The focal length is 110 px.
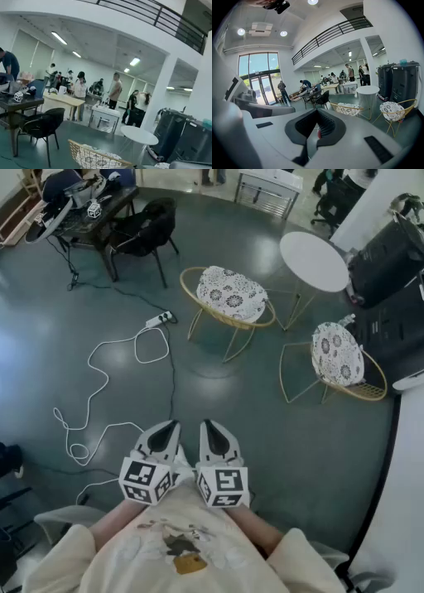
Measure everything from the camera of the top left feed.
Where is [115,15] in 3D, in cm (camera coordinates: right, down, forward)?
(14.9, -170.0, 263.0)

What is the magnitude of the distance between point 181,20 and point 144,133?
136.12 inches

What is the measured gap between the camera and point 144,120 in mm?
2691

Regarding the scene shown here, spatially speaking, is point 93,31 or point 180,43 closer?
point 180,43

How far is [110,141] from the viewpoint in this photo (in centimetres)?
224.2

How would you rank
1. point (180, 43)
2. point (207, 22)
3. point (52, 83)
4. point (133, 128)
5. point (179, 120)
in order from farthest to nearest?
point (52, 83), point (207, 22), point (180, 43), point (179, 120), point (133, 128)

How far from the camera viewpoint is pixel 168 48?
253.4 cm

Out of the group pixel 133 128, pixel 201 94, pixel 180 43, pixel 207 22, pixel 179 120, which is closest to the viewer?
pixel 133 128

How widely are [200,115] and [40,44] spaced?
7744 millimetres

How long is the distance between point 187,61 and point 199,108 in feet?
4.321

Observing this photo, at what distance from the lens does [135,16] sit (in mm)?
2777

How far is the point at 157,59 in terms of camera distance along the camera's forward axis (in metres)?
3.765

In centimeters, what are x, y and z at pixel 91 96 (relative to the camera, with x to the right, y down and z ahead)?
(-71.9, 54.2, 539.0)

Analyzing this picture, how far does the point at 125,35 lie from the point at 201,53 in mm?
2334

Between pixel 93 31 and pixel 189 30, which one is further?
pixel 93 31

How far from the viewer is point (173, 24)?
2.660 m

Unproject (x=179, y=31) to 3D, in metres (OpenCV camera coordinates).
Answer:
(1.973, -1.644, 2.668)

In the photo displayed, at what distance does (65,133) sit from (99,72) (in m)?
5.389

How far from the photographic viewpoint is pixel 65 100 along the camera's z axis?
9.367 ft

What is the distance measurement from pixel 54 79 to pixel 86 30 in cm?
347.2

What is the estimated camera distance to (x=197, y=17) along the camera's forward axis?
3.538 m

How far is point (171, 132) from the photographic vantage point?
1726 mm

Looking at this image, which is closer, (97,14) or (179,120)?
(179,120)
